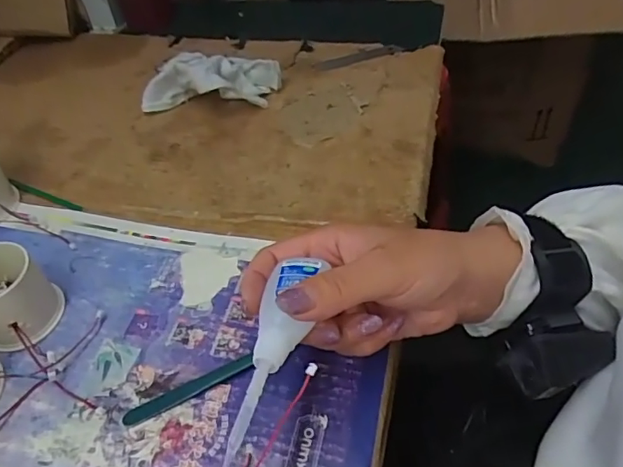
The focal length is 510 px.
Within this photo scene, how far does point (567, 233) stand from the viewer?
311 millimetres

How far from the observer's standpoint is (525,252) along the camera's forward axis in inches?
11.28

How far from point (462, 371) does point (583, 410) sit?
9.3 cm

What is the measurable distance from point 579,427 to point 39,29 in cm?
69.0

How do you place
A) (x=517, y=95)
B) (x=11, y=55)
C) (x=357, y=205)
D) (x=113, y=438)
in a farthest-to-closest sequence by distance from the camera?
(x=517, y=95) > (x=11, y=55) > (x=357, y=205) > (x=113, y=438)

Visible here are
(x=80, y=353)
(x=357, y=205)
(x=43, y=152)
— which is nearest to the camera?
(x=80, y=353)

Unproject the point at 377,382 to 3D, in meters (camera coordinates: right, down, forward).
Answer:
(0.038, 0.086, 0.298)

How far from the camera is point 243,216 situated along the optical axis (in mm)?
396

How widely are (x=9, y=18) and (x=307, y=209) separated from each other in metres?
0.495

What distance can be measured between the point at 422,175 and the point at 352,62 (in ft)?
0.636

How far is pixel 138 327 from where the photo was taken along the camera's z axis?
330 millimetres

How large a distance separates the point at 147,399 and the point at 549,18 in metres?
1.100

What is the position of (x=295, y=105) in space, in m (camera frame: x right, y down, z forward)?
(-0.016, -0.127, 0.500)

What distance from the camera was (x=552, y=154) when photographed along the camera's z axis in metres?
1.500

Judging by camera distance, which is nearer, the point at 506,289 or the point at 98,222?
the point at 506,289

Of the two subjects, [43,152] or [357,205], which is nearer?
[357,205]

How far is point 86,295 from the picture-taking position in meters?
0.349

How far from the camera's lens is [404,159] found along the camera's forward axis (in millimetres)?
429

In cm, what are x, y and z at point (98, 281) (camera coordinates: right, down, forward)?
(-15.5, 3.5, 35.7)

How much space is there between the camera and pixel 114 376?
30.7cm

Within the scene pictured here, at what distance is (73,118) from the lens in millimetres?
489

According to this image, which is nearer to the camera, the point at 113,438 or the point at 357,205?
the point at 113,438

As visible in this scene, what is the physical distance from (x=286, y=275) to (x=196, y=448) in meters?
0.109
